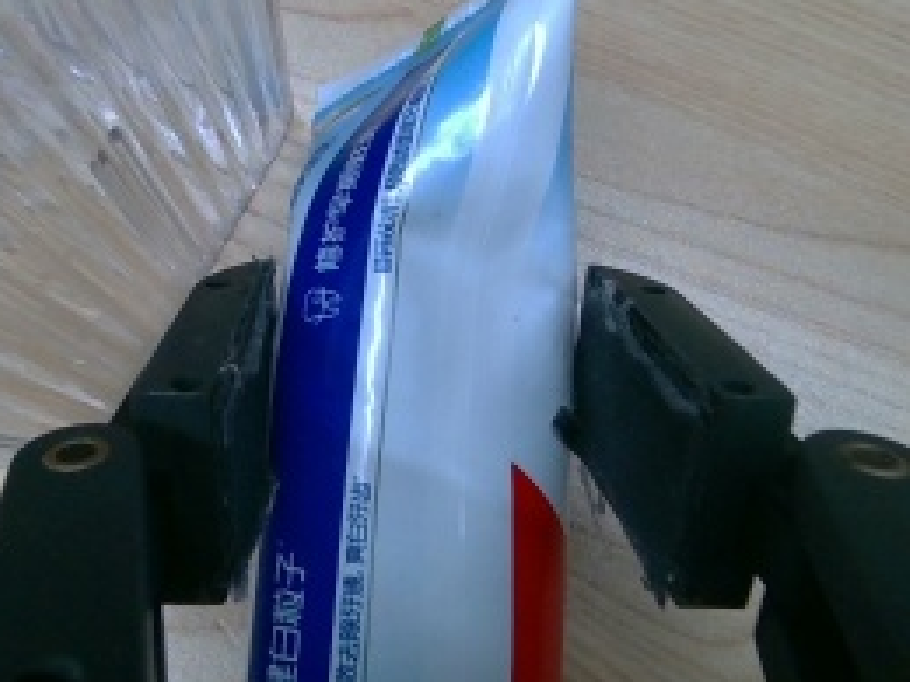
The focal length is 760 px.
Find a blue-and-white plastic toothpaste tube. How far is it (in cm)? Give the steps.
Location: (411, 554)
Opposite edges: (285, 318), (571, 329)
Apparent size = √((571 - 285)² + (329 - 318)²) = 286 px
Physical size ≈ 3.4 cm
Distance from the camera = focal length × physical size / apparent size = 760 × 3.4 / 286 = 9.0 cm
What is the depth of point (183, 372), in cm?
7.3
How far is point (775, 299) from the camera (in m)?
0.130
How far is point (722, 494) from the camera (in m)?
0.071
